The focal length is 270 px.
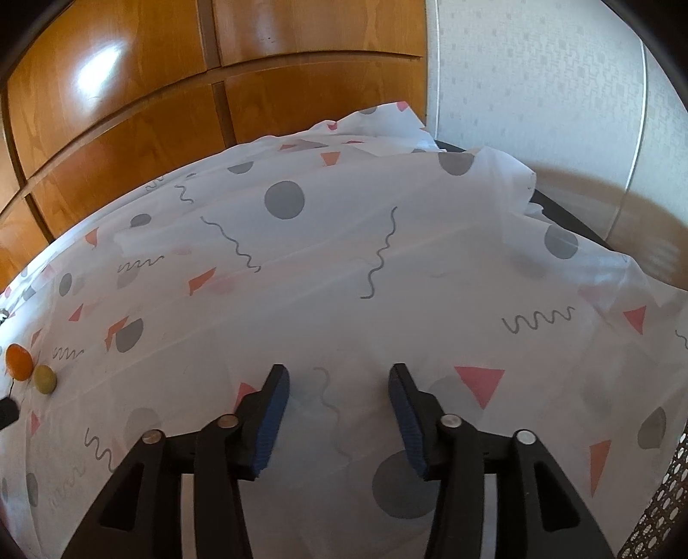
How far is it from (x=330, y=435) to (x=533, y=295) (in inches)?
6.10

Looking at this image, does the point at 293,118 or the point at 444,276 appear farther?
the point at 293,118

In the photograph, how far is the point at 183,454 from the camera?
63 mm

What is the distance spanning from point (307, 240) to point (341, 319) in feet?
0.245

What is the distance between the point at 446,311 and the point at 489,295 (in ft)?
0.114

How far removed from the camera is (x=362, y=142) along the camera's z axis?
0.973 ft

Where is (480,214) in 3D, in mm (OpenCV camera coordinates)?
(110, -66, 177)

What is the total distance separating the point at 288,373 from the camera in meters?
0.117

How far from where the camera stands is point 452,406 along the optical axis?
4.21 inches

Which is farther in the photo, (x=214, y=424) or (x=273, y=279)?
(x=273, y=279)

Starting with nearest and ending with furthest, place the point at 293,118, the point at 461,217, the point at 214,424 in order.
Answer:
the point at 214,424, the point at 461,217, the point at 293,118

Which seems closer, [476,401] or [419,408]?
[419,408]

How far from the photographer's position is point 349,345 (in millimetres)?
133

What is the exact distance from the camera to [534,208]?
0.218 m

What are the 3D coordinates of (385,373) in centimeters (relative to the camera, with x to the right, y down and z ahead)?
(2.2, 3.5, 12.1)

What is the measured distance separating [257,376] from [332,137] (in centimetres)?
31.8

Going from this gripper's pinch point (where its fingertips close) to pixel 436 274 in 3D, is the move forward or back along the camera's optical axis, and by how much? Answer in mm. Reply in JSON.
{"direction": "forward", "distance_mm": 31}

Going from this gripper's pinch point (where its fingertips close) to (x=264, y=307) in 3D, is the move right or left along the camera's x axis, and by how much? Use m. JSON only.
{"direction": "left", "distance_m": 0.045}

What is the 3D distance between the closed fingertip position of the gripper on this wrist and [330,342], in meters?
0.016

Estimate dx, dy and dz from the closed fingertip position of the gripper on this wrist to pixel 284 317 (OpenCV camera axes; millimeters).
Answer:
(-31, -26, 18)

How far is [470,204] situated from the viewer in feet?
0.574

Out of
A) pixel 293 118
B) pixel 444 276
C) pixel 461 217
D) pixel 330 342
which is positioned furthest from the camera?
pixel 293 118

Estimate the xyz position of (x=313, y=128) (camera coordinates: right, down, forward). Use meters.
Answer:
(-0.036, -0.253, 0.331)

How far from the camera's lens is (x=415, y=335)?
13.4 centimetres

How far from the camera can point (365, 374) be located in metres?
0.122

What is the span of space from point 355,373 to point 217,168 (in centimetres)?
34.3

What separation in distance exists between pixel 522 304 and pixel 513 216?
0.233 ft
